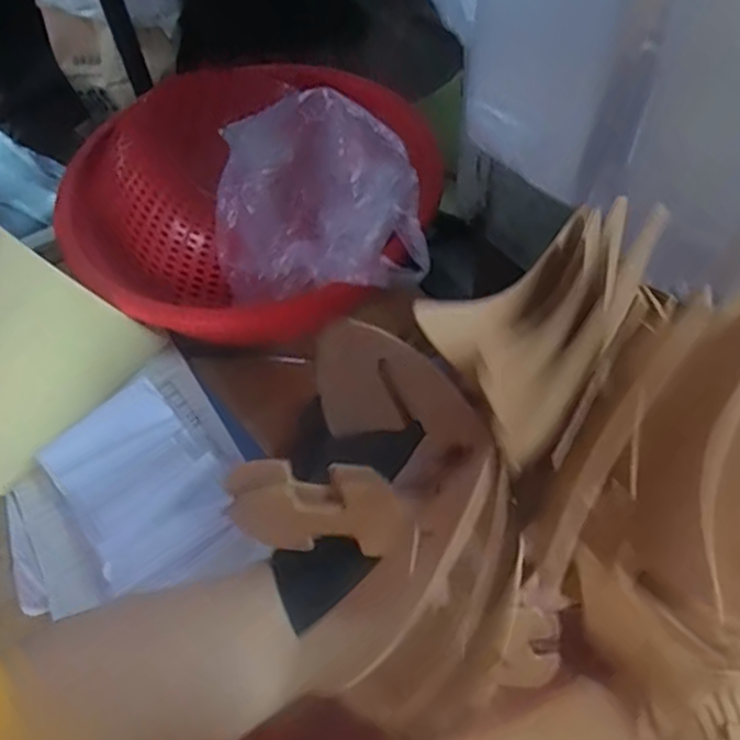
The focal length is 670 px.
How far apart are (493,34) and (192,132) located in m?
0.398

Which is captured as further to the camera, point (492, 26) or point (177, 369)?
point (177, 369)

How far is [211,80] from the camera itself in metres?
0.668

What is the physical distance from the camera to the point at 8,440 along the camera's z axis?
0.635 meters

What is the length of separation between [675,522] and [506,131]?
0.259 meters

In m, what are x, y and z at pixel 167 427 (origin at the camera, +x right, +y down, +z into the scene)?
(-0.188, 0.053, 0.621)

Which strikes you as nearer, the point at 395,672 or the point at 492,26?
the point at 395,672

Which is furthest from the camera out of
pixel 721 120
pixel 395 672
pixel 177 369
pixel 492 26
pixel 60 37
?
pixel 60 37

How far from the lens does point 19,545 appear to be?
61.0cm

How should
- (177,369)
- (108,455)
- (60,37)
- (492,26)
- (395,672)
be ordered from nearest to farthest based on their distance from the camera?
(395,672) < (492,26) < (108,455) < (177,369) < (60,37)

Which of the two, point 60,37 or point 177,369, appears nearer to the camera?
point 177,369

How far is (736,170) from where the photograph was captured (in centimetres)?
27.8

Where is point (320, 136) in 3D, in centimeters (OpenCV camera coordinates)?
(-4.2, -19.4, 55.8)

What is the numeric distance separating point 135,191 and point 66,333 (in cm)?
15.0

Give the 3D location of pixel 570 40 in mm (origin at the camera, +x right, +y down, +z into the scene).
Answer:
(99, -162, 329)

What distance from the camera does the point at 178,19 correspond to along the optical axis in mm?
1998

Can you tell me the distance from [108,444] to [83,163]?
0.319 meters

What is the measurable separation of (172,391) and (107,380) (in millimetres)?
64

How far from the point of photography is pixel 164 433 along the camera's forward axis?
0.620 metres

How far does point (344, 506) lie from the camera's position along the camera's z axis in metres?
0.274

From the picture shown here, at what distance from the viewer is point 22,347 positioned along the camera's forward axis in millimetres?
619

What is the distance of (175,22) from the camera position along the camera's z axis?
1.996 meters

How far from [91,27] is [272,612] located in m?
1.918
